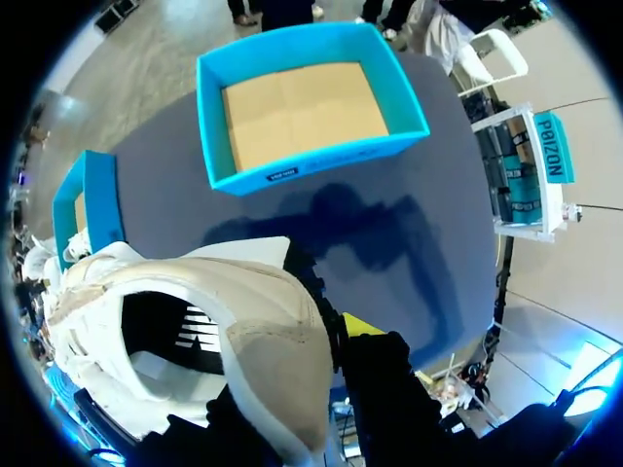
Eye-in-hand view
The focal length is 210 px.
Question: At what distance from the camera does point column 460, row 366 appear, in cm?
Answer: approx. 151.9 cm

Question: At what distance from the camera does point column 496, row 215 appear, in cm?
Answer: approx. 110.7 cm

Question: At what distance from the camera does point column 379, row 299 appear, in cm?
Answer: approx. 46.8 cm

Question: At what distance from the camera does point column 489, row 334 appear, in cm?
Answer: approx. 149.4 cm

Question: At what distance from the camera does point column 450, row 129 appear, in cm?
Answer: approx. 43.5 cm

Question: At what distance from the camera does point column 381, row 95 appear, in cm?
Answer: approx. 37.5 cm

